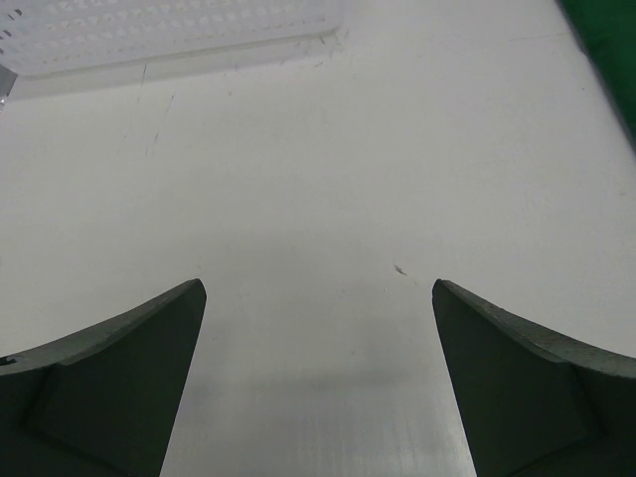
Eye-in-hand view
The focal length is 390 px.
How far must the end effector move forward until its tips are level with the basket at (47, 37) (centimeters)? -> 21.2
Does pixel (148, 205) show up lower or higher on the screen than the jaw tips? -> higher
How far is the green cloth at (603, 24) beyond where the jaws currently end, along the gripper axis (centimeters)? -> 21.3
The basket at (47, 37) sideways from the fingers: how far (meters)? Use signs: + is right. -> -0.197
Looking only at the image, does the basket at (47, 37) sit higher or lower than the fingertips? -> higher
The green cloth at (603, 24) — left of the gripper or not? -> no
